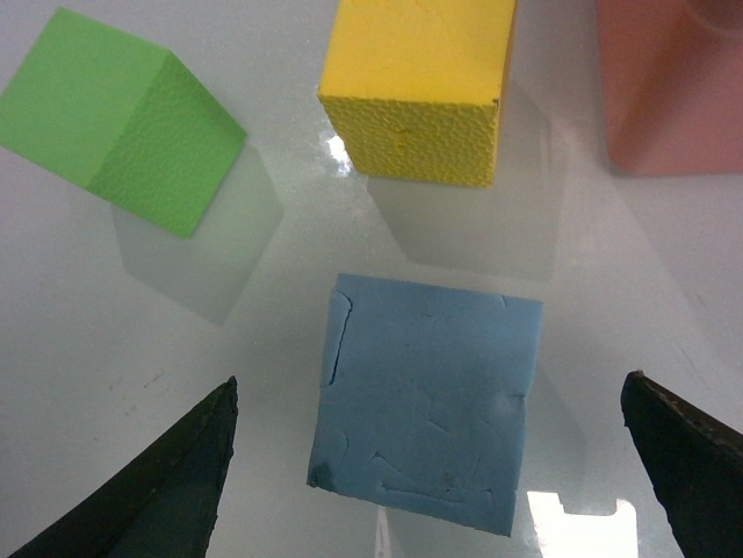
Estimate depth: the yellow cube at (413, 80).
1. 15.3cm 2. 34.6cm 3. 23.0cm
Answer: 1. 15.3cm
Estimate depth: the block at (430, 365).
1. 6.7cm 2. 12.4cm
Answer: 2. 12.4cm
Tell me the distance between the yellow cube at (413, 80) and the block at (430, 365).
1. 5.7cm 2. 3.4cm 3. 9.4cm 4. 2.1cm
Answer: 3. 9.4cm
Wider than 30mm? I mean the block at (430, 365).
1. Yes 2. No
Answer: 1. Yes
